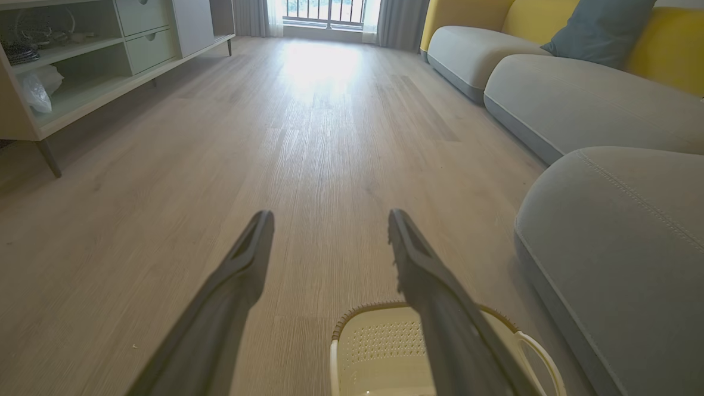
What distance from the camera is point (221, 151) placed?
41.07 inches

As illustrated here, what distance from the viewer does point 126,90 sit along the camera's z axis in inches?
40.15

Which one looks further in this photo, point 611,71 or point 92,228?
point 611,71

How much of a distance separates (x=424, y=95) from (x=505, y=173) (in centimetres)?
88.9

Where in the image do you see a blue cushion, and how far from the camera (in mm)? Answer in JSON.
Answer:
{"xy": [610, 22], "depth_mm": 1352}

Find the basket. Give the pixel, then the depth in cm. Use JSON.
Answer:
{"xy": [378, 340], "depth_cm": 51.5}

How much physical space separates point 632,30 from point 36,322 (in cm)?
230.8

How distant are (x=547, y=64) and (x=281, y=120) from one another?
4.018ft

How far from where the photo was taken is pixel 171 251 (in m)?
0.67

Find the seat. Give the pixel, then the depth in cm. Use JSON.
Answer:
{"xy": [627, 228], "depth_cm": 46.3}

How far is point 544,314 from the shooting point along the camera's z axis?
2.176ft

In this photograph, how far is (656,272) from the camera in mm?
413

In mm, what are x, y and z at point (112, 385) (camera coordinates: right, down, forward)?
(-390, 308, 456)

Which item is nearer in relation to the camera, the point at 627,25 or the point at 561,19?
the point at 627,25

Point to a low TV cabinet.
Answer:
(79, 54)

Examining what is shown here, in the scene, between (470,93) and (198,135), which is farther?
(470,93)

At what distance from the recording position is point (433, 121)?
4.897ft

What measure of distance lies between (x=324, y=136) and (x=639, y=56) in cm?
150.2

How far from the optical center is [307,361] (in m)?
0.53

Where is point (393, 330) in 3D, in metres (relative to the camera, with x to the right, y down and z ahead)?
(0.069, 0.225, 0.509)

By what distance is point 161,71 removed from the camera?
122.4cm
